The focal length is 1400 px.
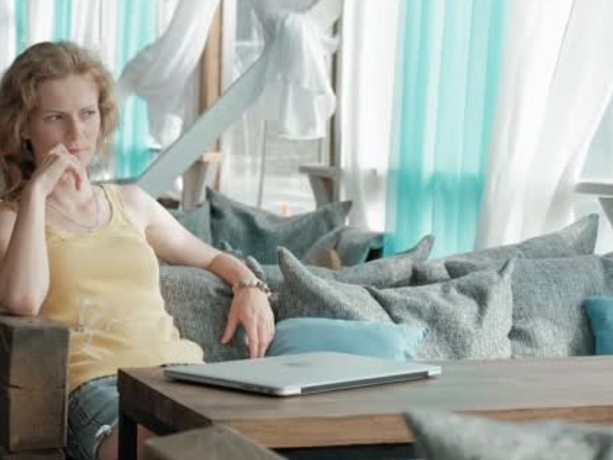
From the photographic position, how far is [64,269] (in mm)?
2595

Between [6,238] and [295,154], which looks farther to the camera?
[295,154]

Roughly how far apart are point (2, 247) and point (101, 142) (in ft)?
1.37

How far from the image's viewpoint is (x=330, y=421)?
5.83 ft

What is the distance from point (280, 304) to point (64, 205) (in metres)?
0.54

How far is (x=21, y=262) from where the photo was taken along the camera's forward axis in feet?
8.05

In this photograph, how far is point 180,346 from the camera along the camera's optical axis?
258 cm

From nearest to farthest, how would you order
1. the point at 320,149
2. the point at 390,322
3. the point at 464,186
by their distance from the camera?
the point at 390,322 < the point at 464,186 < the point at 320,149

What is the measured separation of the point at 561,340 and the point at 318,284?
1.99 ft

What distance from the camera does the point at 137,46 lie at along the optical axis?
26.0ft

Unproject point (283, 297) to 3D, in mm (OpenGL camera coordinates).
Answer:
(-48, -143, -2988)

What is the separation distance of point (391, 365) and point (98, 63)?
1054 millimetres

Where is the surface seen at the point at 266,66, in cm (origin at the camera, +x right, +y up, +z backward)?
(-15, 59, -510)

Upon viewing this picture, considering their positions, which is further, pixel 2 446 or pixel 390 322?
pixel 390 322

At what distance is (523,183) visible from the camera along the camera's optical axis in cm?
392

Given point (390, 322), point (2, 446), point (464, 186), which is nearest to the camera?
point (2, 446)

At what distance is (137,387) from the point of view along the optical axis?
6.60 ft

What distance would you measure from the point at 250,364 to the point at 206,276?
0.91 m

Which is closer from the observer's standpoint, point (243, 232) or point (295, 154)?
point (243, 232)

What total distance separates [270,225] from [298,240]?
0.15m

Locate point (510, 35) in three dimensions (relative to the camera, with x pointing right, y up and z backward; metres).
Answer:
(0.58, 0.55, -4.00)

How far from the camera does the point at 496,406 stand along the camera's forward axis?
1.90 m

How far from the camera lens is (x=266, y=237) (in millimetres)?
4752
